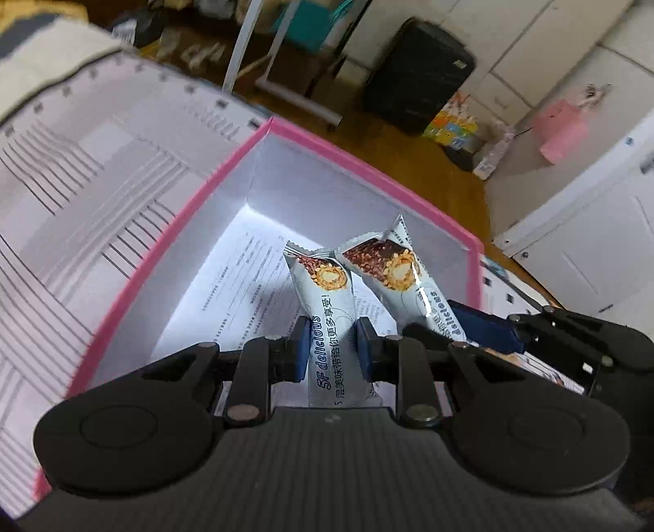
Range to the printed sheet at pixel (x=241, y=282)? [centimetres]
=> 24.8 centimetres or so.
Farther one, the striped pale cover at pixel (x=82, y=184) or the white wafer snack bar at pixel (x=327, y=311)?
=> The striped pale cover is the more distant one.
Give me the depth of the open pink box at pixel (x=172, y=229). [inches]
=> About 5.4 inches from the camera.
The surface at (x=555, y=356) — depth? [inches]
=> 4.9 inches, roughly.
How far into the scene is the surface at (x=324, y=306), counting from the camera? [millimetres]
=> 147 millimetres or so.
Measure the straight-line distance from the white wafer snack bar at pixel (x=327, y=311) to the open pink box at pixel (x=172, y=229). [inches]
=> It comes to 3.4 inches.
